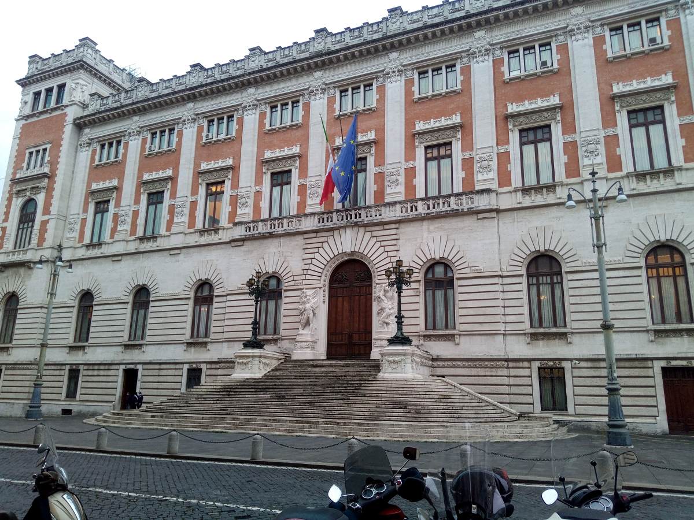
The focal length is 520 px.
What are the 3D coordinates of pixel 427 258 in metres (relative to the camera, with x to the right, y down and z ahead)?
(3.76, -0.07, 24.45)

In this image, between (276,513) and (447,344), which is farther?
(447,344)

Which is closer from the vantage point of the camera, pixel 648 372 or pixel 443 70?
pixel 648 372

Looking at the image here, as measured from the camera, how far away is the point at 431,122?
2623cm

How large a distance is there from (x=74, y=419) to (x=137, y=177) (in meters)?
15.1

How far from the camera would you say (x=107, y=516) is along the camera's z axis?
25.0 feet

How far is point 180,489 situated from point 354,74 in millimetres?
24112

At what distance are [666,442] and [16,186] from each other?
134ft

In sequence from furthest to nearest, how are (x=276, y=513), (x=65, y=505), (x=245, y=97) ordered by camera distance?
1. (x=245, y=97)
2. (x=276, y=513)
3. (x=65, y=505)

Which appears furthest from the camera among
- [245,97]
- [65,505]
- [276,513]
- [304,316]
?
[245,97]

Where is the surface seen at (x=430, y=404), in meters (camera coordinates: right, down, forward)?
(2.89, 5.01, 18.12)

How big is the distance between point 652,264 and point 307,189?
16.5 metres

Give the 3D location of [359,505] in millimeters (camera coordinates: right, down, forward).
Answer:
(101, 1997, 4254)

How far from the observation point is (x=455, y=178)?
2512 centimetres

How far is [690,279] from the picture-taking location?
20.0 metres

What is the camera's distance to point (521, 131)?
2458 centimetres

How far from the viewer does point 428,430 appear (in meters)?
16.3

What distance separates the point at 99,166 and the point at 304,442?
27.6 meters

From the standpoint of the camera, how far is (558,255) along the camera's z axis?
22.3 m

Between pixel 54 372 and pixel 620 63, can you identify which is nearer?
pixel 620 63

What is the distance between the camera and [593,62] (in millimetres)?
23484

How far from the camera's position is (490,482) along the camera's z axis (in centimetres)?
407

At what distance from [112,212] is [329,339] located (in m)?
17.6
